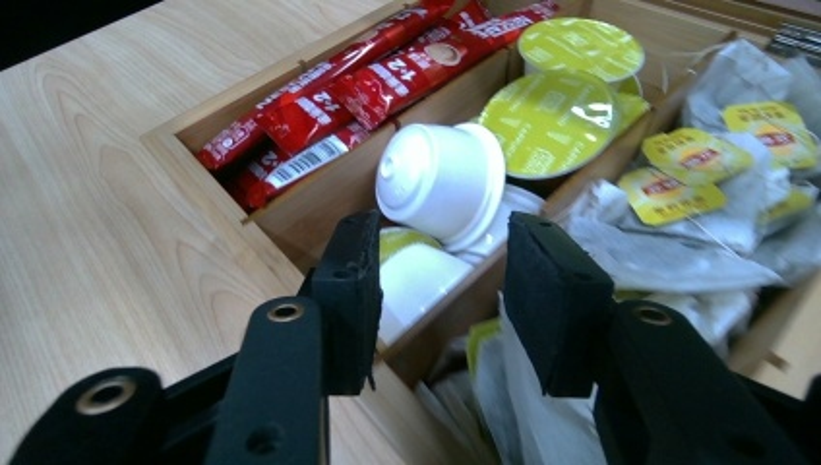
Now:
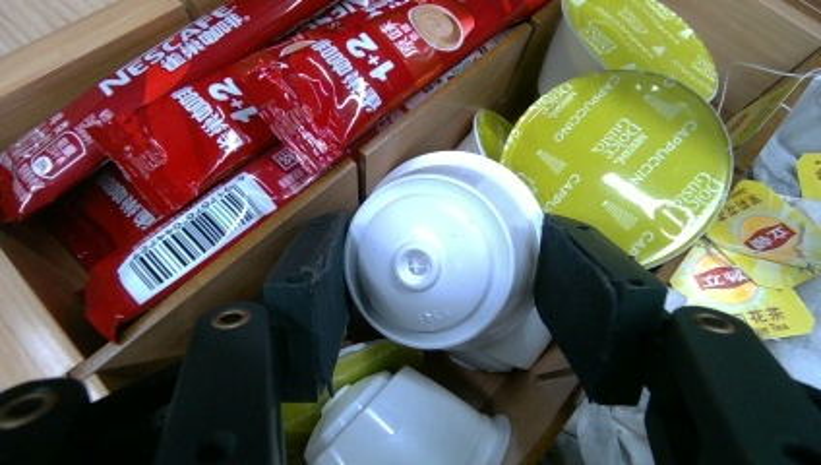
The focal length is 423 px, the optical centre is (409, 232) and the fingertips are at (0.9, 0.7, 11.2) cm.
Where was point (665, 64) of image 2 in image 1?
[594, 61]
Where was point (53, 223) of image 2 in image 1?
[233, 179]
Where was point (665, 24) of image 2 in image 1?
[607, 36]
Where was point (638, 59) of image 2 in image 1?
[569, 61]
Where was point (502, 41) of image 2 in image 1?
[488, 59]
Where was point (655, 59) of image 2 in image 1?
[585, 59]
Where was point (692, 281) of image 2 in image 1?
[640, 192]
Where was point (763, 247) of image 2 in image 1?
[694, 164]
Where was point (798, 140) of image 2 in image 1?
[725, 99]
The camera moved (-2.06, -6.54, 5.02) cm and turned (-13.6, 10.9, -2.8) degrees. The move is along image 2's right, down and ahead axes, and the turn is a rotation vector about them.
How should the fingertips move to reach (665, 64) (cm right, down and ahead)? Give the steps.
Same point in image 1: (594, 61)
Lens distortion: small
Without the rotation = (594, 61) rotated by (13.6, -10.9, 2.8) degrees = (532, -45)
Shift in x = 532 − 665 = -133 px
Pixels from centre = 532 − 409 = 123 px
Depth = (focal length × move right − pixels from centre × move ahead) / shift = (423 × (-2.06) − 123 × 5.02) / (-133) = (-871.38 − 617.46) / (-133) = -1488.84 / (-133) = 11.2 cm
Right of the camera = (x − centre x) × depth / focal length = (665 − 409) × 11.2 / 423 = 6.8 cm
Down from the camera = (y − centre y) × depth / focal length = (64 − 232) × 11.2 / 423 = -4.4 cm
From the fingertips = (right, down, depth) − fingertips = (6.8, -4.4, 11.2) − (0.9, 0.7, 11.2) = (5.9, -5.1, 0.0) cm
Between the fingers? no
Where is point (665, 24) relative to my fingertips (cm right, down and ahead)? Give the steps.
Same point in image 1: (607, 36)
Lens distortion: small
Without the rotation = (607, 36) rotated by (13.6, -10.9, 2.8) degrees = (549, -73)
Shift in x = 549 − 665 = -116 px
Pixels from centre = 549 − 409 = 140 px
Depth = (focal length × move right − pixels from centre × move ahead) / shift = (423 × (-2.06) − 140 × 5.02) / (-116) = (-871.38 − 702.8) / (-116) = -1574.18 / (-116) = 13.6 cm
Right of the camera = (x − centre x) × depth / focal length = (665 − 409) × 13.6 / 423 = 8.2 cm
Down from the camera = (y − centre y) × depth / focal length = (24 − 232) × 13.6 / 423 = -6.7 cm
From the fingertips = (right, down, depth) − fingertips = (8.2, -6.7, 13.6) − (0.9, 0.7, 11.2) = (7.3, -7.4, 2.4) cm
Between the fingers? no
